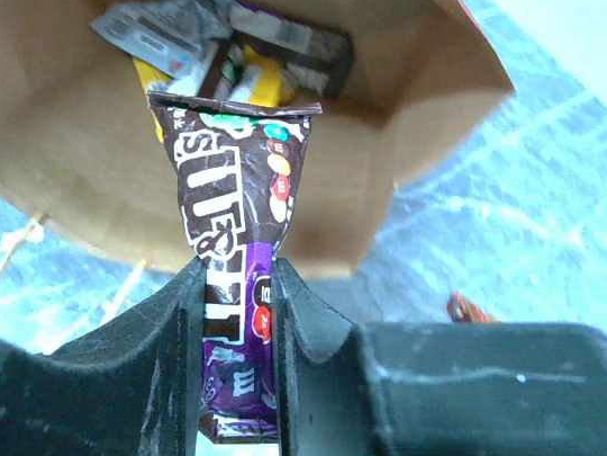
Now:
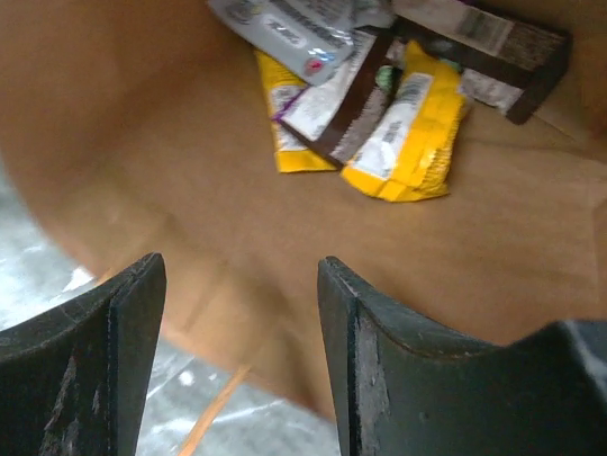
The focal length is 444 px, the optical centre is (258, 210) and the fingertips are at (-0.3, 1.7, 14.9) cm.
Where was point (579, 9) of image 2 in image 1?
[351, 18]
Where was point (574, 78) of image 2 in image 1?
[360, 65]
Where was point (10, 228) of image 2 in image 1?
out of view
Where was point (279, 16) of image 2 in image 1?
[147, 32]
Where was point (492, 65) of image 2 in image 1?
[304, 59]
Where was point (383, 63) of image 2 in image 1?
[226, 61]
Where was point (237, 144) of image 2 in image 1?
[126, 126]
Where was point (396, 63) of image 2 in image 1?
[236, 61]
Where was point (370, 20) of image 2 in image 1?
[213, 33]
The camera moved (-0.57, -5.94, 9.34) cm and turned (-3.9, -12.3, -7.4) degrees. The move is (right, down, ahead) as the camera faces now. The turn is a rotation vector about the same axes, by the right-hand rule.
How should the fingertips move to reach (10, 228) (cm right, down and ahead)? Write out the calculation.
Same point in image 1: out of view, so can't triangulate
Depth by eye ≈ 27.0 cm
Right of the camera = (x − centre x) × depth / focal length = (10 − 258) × 27.0 / 444 = -15.1 cm
Down from the camera = (y − centre y) × depth / focal length = (228 − 210) × 27.0 / 444 = 1.1 cm
From the fingertips = (right, down, depth) − fingertips = (-15.1, 1.1, 27.0) − (-0.3, 1.7, 14.9) = (-14.8, -0.6, 12.1) cm
Would the fingertips close on that exact spot? no
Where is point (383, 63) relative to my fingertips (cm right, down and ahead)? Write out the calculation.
Same point in image 1: (226, 61)
Lens distortion: small
Corrected for the turn = (226, 61) rotated by (3.9, 12.3, 7.4) degrees = (344, 28)
Shift in x = 344 − 383 = -39 px
Pixels from centre = 344 − 258 = 86 px
Depth = (focal length × move right − pixels from centre × move ahead) / shift = (444 × (-0.57) − 86 × 9.34) / (-39) = (-253.08 − 803.24) / (-39) = -1056.32 / (-39) = 27.1 cm
Right of the camera ≈ 7.8 cm
Down from the camera ≈ -9.1 cm
From the fingertips = (right, down, depth) − fingertips = (7.8, -9.1, 27.1) − (-0.3, 1.7, 14.9) = (8.1, -10.8, 12.2) cm
Would the fingertips close on that exact spot? no
